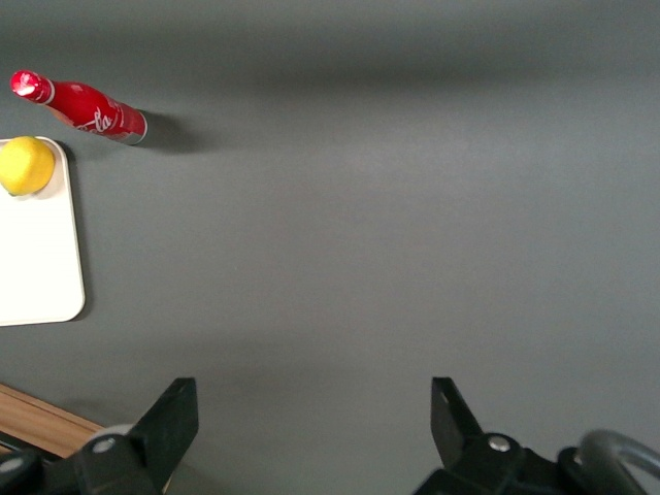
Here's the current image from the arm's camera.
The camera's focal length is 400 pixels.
Prompt: To line the hand up with the red cap, how far left or right, and how far up or down, in cm?
Response: left by 29.2 and up by 18.1

Prompt: how much further does the gripper need to advance to be level with the red cap
Give it in cm. Digits only.
Response: 25.9

Prompt: Before grasping the bottle, what lateral and vertical alignment move is needed, in cm?
Response: left by 27.6 and up by 17.5

Prompt: In the approach direction, what's the distance between the fingertips and the bottle, in cm? Digits only.
Response: 30.2

